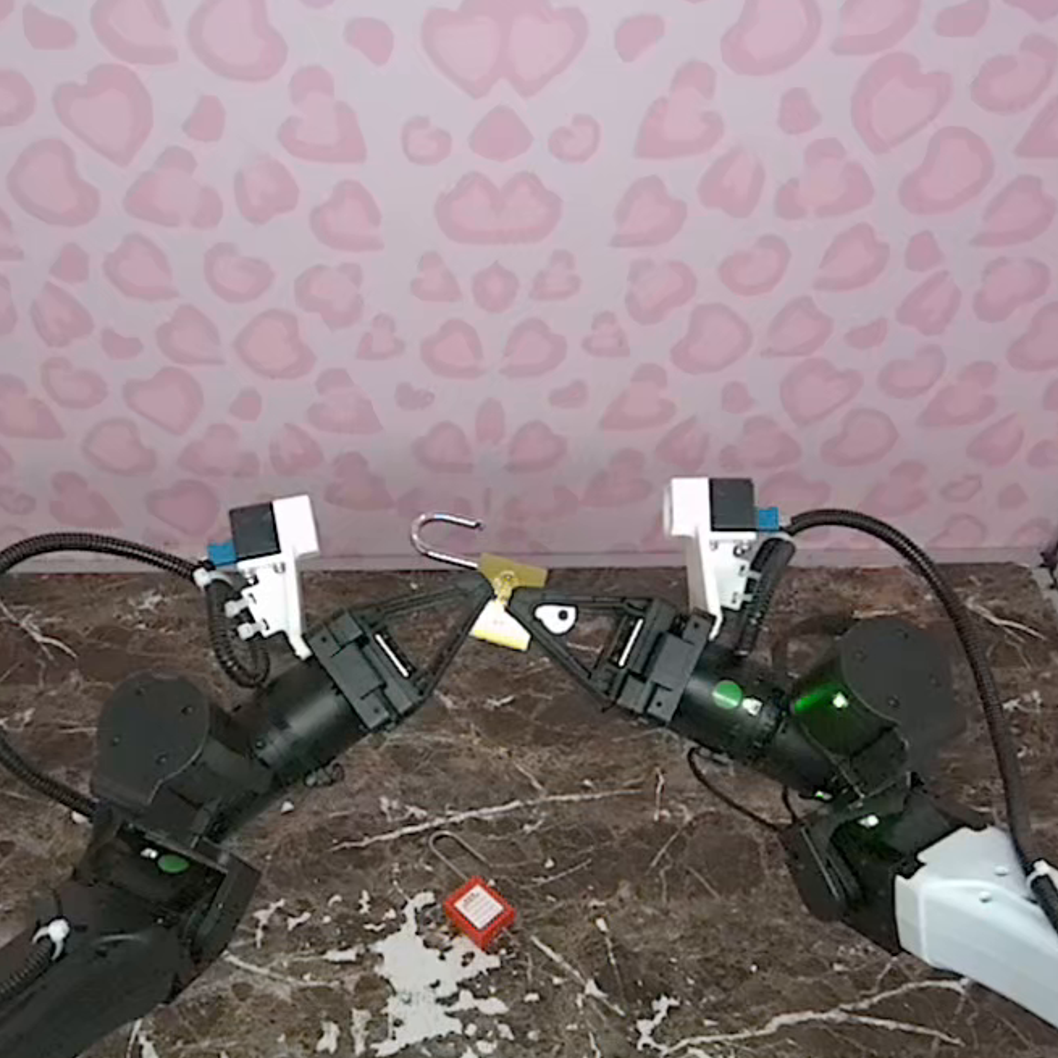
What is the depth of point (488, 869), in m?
1.006
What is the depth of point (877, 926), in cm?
62.0
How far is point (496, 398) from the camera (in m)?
1.124
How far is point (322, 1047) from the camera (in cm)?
91.1
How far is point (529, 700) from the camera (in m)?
1.125
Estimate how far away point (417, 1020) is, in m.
0.926
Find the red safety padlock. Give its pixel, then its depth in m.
(477, 910), 0.960 m
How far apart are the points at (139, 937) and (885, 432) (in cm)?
89.2
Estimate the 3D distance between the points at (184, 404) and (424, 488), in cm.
24.3
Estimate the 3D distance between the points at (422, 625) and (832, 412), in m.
0.436
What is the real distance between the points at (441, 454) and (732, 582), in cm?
53.3
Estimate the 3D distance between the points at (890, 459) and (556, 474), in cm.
32.6
